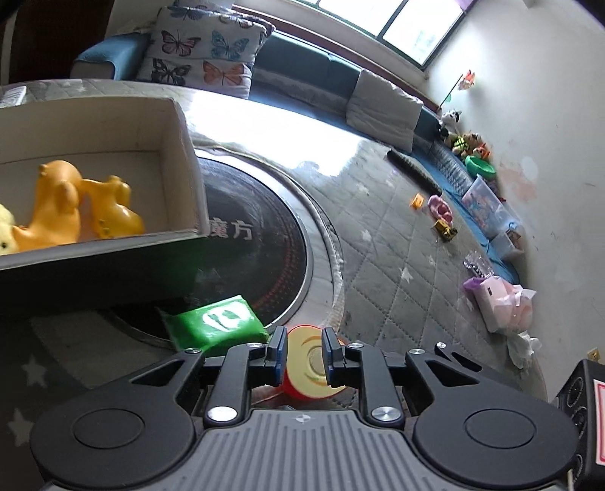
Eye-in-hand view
range delta the spot at (435, 81) minus the green packet at (214, 321):
76.0 in
